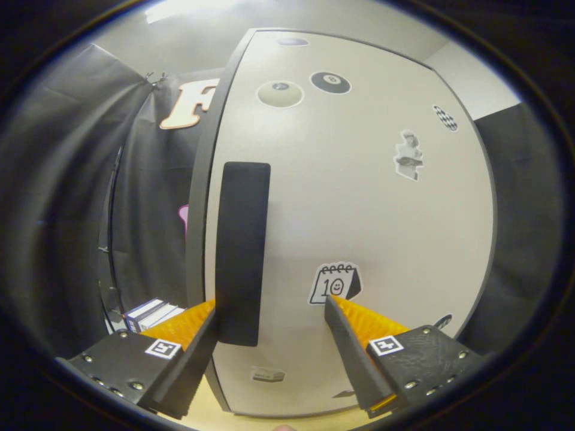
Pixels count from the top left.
Q: Report the depth value at the spot at (296, 96). Reply in plain English.
A: The distance between the lens and the spot at (296, 96) is 5.8 inches.
Q: Report the depth value at the spot at (176, 257). Reply in plain English.
A: The distance between the lens and the spot at (176, 257) is 22.6 inches.
Q: Report the depth value at the spot at (231, 82). Reply in plain English.
A: The distance between the lens and the spot at (231, 82) is 5.8 inches.
Q: Report the depth value at the spot at (405, 109). Reply in plain English.
A: The distance between the lens and the spot at (405, 109) is 6.0 inches.
Q: Report the depth value at the spot at (234, 127). Reply in plain English.
A: The distance between the lens and the spot at (234, 127) is 5.6 inches.
Q: Report the depth value at the spot at (189, 325). Reply in plain English.
A: The distance between the lens and the spot at (189, 325) is 3.4 inches.
